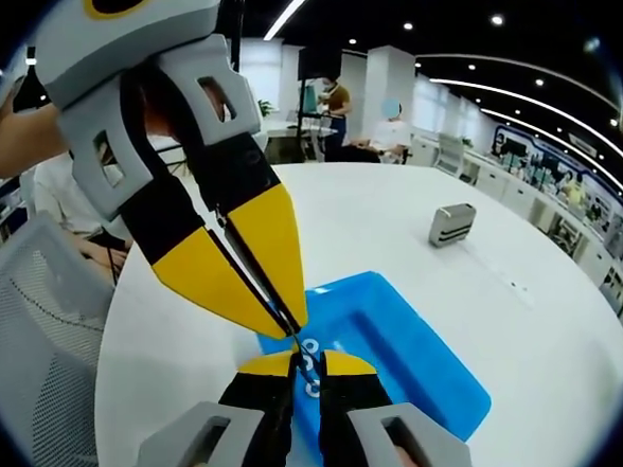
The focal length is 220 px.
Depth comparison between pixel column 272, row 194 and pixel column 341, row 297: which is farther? pixel column 341, row 297
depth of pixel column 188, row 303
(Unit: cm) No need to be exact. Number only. 22
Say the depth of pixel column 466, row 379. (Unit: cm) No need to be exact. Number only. 11
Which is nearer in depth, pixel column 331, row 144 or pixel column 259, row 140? pixel column 259, row 140
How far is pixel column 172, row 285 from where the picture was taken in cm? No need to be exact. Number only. 6
